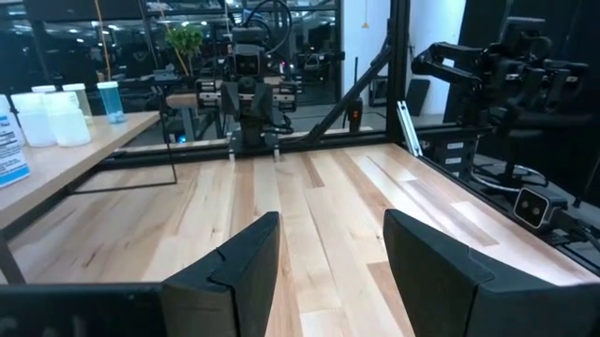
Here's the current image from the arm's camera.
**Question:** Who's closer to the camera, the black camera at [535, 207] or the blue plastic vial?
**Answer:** The black camera.

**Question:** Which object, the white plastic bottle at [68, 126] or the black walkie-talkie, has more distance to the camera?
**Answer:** The black walkie-talkie.

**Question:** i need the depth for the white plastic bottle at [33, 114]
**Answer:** 34.7 cm.

